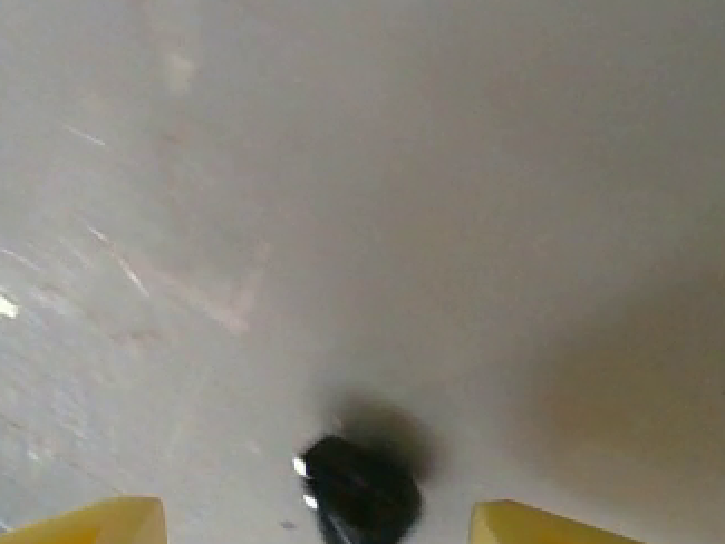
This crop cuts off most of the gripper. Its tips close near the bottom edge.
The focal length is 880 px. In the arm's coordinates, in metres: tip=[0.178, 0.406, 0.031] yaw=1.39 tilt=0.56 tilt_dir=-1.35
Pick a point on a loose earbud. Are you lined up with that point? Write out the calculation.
Loose earbud: at (355, 509)
Spot straight below the gripper: (391, 423)
Error right in the image: about 0.000 m
Error up in the image: about -0.007 m
Image right, in the arm's axes = (cos(yaw), sin(yaw)) = (cos(1.39), sin(1.39)) = (0.180, 0.984)
Image up, in the arm's axes = (-sin(yaw), cos(yaw)) = (-0.984, 0.180)
Move = error right * image right + error up * image up = 0.000 * (0.180, 0.984) + (-0.007) * (-0.984, 0.180) = (0.007, -0.001) m
Goal = tip + move = (0.178, 0.406) + (0.007, -0.001) = (0.185, 0.405) m
Length of the move = sqrt(0.007^2 + (-0.001)^2) = 0.007 m
Lined up (within 0.02 m)? 0.007 < 0.02, so yes
